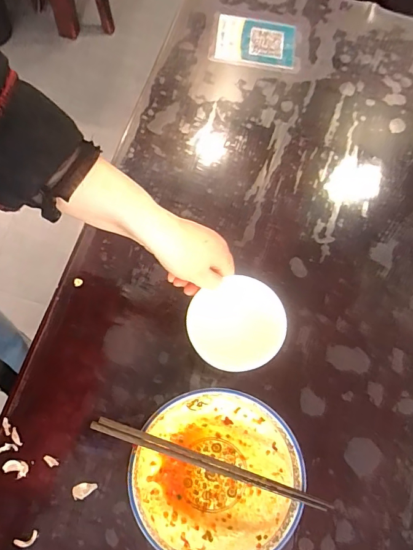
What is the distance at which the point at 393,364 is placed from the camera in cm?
53.5

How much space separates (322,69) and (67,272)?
548 millimetres

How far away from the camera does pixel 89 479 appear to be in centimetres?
44.3

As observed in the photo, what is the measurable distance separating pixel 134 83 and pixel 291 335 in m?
1.445

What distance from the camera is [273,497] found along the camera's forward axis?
43.9 cm

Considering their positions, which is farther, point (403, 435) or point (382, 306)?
point (382, 306)

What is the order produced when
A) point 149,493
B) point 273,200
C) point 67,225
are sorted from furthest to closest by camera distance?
1. point 67,225
2. point 273,200
3. point 149,493

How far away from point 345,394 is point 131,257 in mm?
350

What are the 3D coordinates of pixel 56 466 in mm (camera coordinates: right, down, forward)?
(-187, 238, 445)

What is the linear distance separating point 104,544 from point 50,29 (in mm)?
1980

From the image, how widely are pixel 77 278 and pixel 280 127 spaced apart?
0.400 meters

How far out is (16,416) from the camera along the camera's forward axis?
1.517ft

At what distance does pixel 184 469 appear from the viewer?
44.8cm

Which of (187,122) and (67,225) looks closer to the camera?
(187,122)

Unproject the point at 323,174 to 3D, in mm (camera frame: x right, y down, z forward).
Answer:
(179, -147, 647)

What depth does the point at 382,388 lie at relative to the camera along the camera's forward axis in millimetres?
522

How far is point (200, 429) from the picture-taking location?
470 millimetres

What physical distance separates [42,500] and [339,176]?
0.621m

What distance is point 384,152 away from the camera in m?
0.667

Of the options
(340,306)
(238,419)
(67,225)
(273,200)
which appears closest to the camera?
(238,419)

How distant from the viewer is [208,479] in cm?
44.5

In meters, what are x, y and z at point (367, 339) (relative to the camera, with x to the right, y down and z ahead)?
(0.223, 0.094, 0.546)

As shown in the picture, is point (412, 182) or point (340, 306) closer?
point (340, 306)
